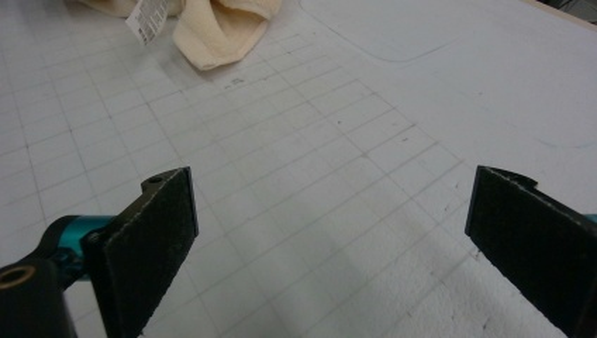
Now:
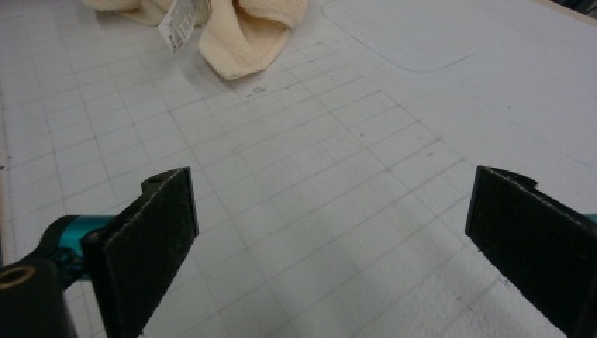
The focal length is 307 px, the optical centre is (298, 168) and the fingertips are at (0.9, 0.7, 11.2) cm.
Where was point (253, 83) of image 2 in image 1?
[230, 75]
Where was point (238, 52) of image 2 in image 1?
[213, 43]
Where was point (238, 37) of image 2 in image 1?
[213, 28]
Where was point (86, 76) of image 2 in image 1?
[60, 70]
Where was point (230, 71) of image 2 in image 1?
[204, 61]
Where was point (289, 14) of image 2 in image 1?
[264, 6]
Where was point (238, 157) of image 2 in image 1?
[217, 146]
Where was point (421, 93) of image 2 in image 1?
[397, 82]
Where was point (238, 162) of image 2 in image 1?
[217, 151]
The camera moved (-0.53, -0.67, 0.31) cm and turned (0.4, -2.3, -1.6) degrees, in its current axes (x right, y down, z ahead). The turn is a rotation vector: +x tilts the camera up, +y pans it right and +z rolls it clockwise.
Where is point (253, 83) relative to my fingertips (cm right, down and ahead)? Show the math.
In image 1: (230, 75)
Lens distortion: small
Corrected for the turn = (230, 75) rotated by (-0.4, 2.3, 1.6) degrees = (246, 76)
Parallax in x = 246 - 253 = -7 px, too small to triangulate
Depth by eye ≈ 23.1 cm
Right of the camera = (x - centre x) * depth / focal length = (253 - 298) * 23.1 / 307 = -3.4 cm
Down from the camera = (y - centre y) * depth / focal length = (83 - 168) * 23.1 / 307 = -6.4 cm
Offset = (right, down, depth) - fingertips = (-3.4, -6.4, 23.1) - (0.9, 0.7, 11.2) = (-4.3, -7.1, 11.9) cm
Between the fingers? no
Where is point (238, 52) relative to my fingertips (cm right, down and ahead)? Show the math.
In image 1: (213, 43)
Lens distortion: small
Corrected for the turn = (213, 43) rotated by (-0.4, 2.3, 1.6) degrees = (230, 45)
Parallax in x = 230 - 238 = -8 px, too small to triangulate
Depth by eye ≈ 24.1 cm
Right of the camera = (x - centre x) * depth / focal length = (238 - 298) * 24.1 / 307 = -4.7 cm
Down from the camera = (y - centre y) * depth / focal length = (52 - 168) * 24.1 / 307 = -9.1 cm
Offset = (right, down, depth) - fingertips = (-4.7, -9.1, 24.1) - (0.9, 0.7, 11.2) = (-5.6, -9.8, 12.9) cm
Between the fingers? no
